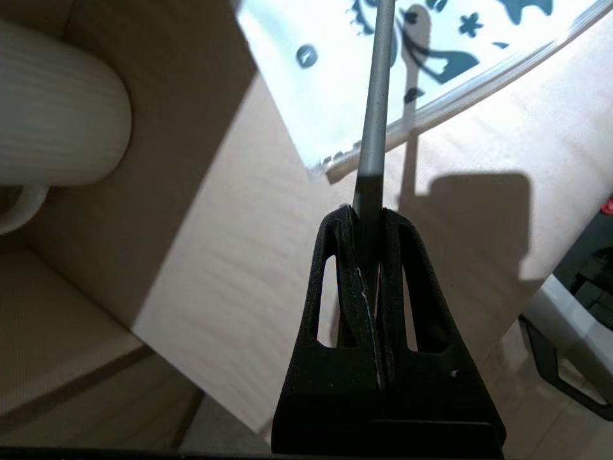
**Question:** How far is it from the white ribbed mug located at column 29, row 121 over to the surface at column 476, row 243 (meters)?
**Answer:** It comes to 0.240 m.

**Question:** Based on this photo, what's the distance between the printed bag located at column 330, row 82 and the surface at column 83, row 344 (meters)?
**Answer:** Somewhere around 0.225 m.

**Question:** Which is the more faraway one, the surface at column 441, row 142 or the surface at column 196, row 269?
**Answer:** That would be the surface at column 196, row 269.

**Question:** Compared with the printed bag located at column 330, row 82, is the surface at column 69, row 222 closer to the camera? (yes/no)
**Answer:** No

**Question:** Tell me how far it is between the surface at column 441, row 142 and the surface at column 196, row 269. Report lengths in meters.
**Answer:** Best guess: 0.172 m.

